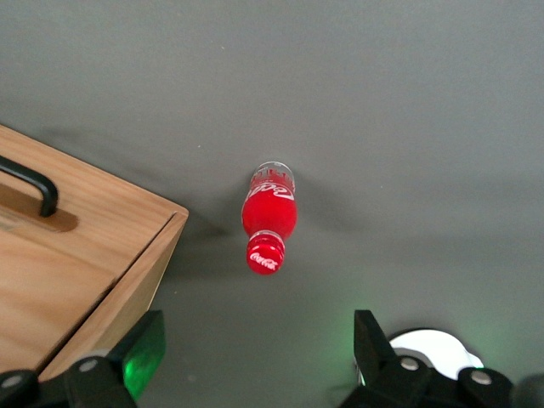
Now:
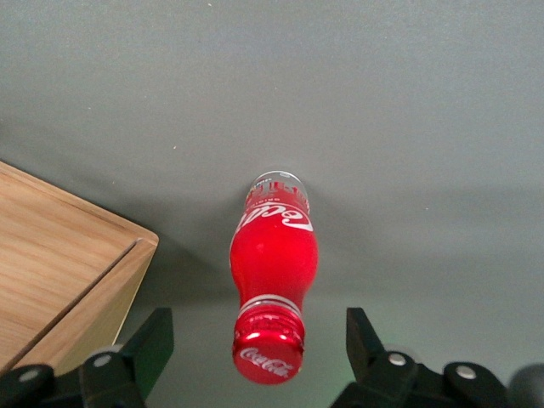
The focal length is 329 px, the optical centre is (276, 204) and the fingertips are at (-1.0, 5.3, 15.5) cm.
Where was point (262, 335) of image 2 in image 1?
[261, 247]
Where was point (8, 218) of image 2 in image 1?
[95, 197]
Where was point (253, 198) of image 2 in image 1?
[255, 180]
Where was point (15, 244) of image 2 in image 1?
[104, 213]
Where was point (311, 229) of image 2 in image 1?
[293, 199]
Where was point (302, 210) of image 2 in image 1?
[287, 187]
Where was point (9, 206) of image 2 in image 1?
[93, 189]
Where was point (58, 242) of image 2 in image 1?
[127, 212]
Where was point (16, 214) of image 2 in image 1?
[99, 194]
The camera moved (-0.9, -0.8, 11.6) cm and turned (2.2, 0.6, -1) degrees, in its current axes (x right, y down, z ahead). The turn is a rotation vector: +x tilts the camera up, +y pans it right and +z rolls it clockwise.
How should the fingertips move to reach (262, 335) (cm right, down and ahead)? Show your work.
In image 1: (261, 247)
Lens distortion: small
Without the rotation = (261, 247) rotated by (-2.2, -0.6, 1) degrees = (257, 260)
Shift in y = 260 - 335 = -75 px
Pixels from centre = 260 - 204 = 56 px
Depth = (focal length * move down - pixels from centre * move ahead) / shift = (329 * (-0.8) - 56 * 11.6) / (-75) = (-263.2 - 649.6) / (-75) = -912.8 / (-75) = 12.2 cm
Right of the camera = (x - centre x) * depth / focal length = (262 - 276) * 12.2 / 329 = -0.5 cm
Down from the camera = (y - centre y) * depth / focal length = (335 - 204) * 12.2 / 329 = 4.9 cm
Offset = (right, down, depth) - fingertips = (-0.5, 4.9, 12.2) - (-1.0, 5.3, 15.5) = (0.5, -0.4, -3.3) cm
Between the fingers? maybe
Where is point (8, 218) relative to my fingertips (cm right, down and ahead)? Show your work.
In image 1: (95, 197)
Lens distortion: small
Without the rotation = (95, 197) rotated by (-2.2, -0.6, 1) degrees = (91, 206)
Shift in x = 91 - 8 = 83 px
Pixels from centre = 91 - 276 = -185 px
Depth = (focal length * move right - pixels from centre * move ahead) / shift = (329 * (-0.9) - (-185) * 11.6) / 83 = (-296.1 - (-2146)) / 83 = 1849.9 / 83 = 22.3 cm
Right of the camera: about -18.4 cm
Down from the camera: about 1.0 cm
Offset = (right, down, depth) - fingertips = (-18.4, 1.0, 22.3) - (-1.0, 5.3, 15.5) = (-17.4, -4.3, 6.8) cm
Between the fingers? no
